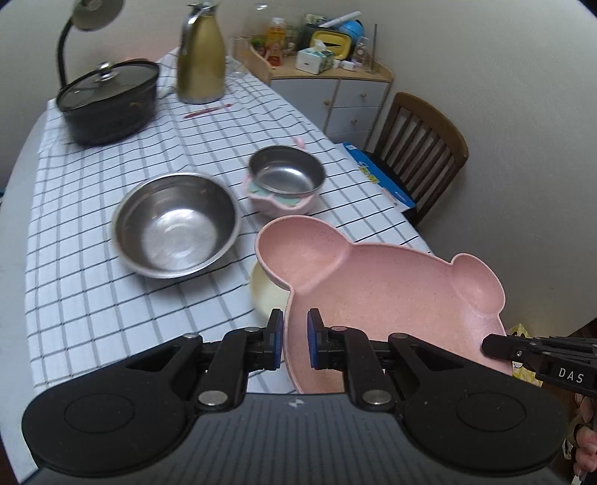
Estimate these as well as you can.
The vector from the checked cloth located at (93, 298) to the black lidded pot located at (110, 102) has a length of thirty-eight centimetres.
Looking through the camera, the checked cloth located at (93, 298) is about thirty-one centimetres away.
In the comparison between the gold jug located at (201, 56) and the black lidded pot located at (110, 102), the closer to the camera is the black lidded pot.
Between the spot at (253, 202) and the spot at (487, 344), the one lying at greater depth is the spot at (253, 202).
